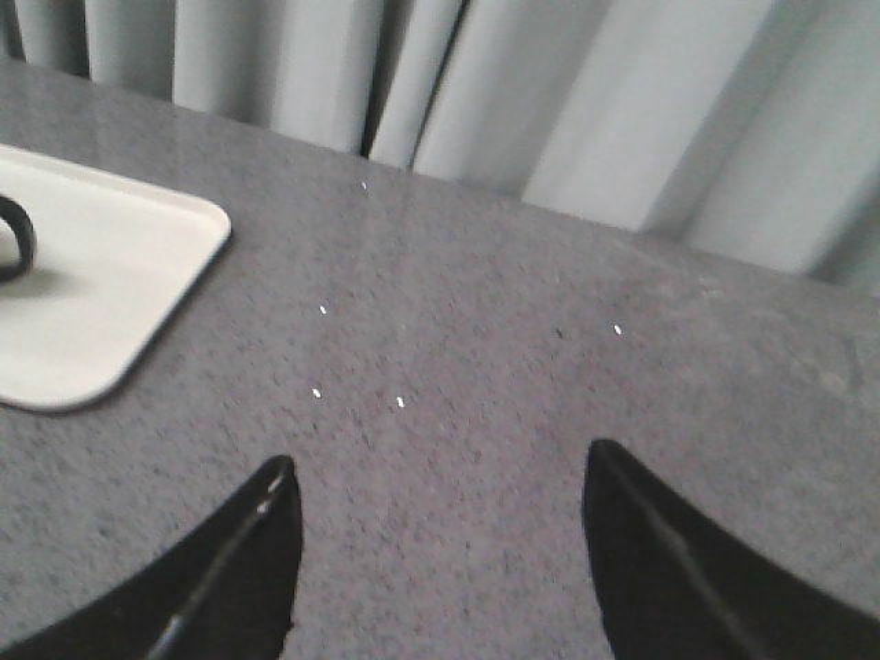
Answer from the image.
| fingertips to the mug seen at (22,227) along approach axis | 288 mm. |
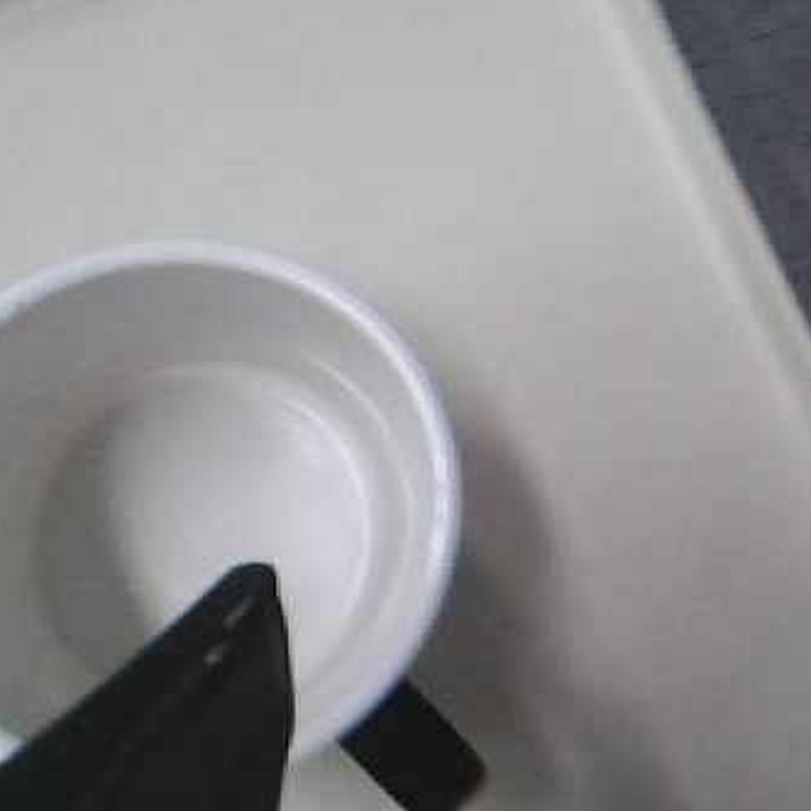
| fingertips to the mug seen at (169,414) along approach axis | 165 mm. |
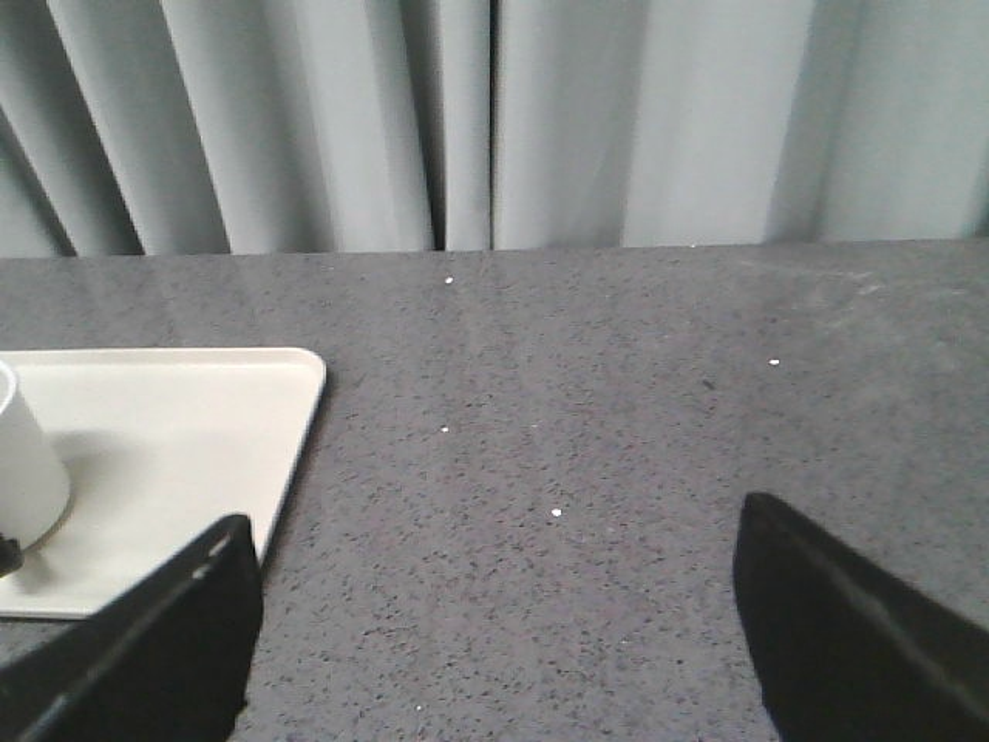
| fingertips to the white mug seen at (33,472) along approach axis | 269 mm. |
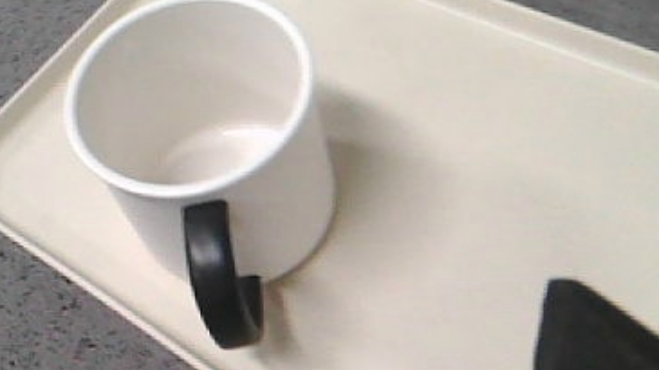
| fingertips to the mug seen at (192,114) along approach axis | 280 mm. |
